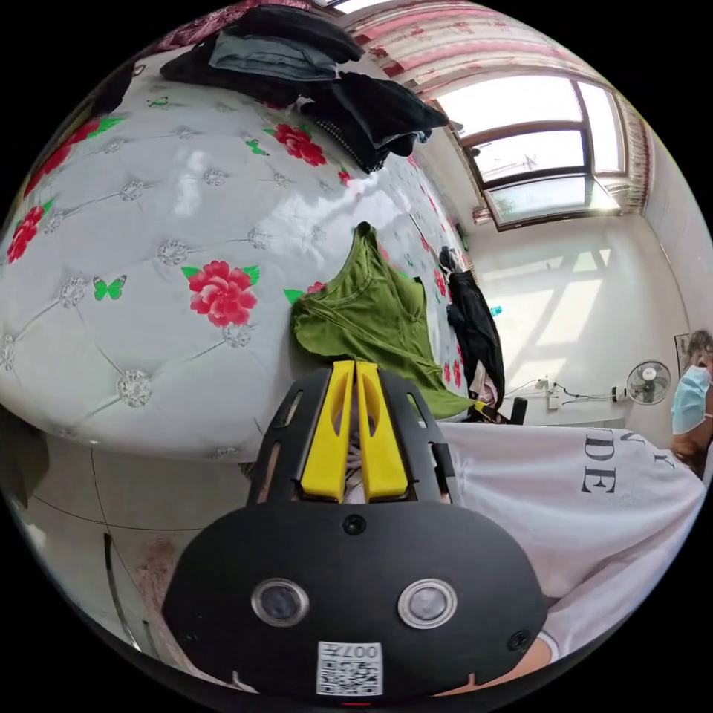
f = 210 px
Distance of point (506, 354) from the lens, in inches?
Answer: Approximately 67.1in
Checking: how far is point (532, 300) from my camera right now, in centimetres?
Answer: Approximately 155.9cm
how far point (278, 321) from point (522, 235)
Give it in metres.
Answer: Approximately 2.627m
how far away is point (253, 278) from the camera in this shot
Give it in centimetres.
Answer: Approximately 23.5cm
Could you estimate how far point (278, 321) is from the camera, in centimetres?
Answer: Approximately 25.9cm
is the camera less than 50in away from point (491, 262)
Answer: No
